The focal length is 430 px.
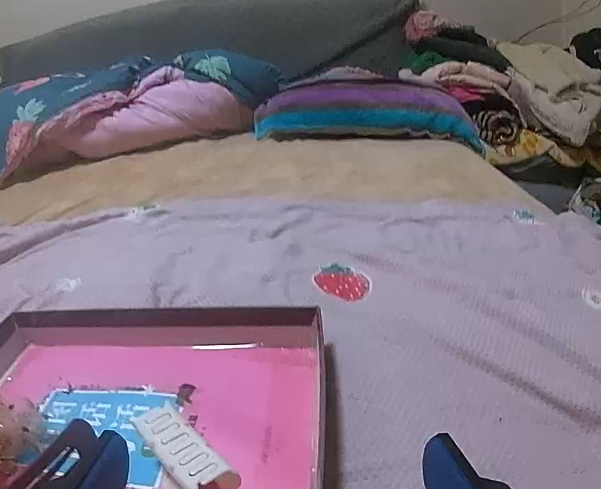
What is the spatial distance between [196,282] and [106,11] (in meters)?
2.159

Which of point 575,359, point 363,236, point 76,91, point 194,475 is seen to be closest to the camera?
point 194,475

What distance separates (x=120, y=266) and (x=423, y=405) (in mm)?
374

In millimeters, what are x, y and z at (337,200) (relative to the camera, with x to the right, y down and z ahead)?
(56, -68, 650)

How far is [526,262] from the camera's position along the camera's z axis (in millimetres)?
455

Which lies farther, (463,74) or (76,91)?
(463,74)

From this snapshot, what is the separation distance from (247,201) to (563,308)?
0.468 meters

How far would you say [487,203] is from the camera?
2.143 ft

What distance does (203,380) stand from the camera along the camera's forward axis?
12.09 inches

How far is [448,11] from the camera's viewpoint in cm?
184.1

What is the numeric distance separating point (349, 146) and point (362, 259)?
2.089 feet

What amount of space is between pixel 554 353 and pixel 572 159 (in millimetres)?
1437

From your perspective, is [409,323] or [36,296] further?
[36,296]

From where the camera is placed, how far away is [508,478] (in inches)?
8.19

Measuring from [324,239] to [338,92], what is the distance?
74.4 cm

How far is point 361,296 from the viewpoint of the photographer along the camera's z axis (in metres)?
0.399

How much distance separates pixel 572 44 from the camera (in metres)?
1.541

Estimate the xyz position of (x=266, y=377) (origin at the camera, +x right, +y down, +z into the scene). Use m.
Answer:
(-0.025, 0.099, 0.310)

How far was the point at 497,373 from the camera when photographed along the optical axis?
29.3cm

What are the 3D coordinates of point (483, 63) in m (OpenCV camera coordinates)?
(0.736, -0.762, 1.514)

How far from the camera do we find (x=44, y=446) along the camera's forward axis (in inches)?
9.19

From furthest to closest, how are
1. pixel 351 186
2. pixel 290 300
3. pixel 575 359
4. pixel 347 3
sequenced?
pixel 347 3, pixel 351 186, pixel 290 300, pixel 575 359

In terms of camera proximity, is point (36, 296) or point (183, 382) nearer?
point (183, 382)
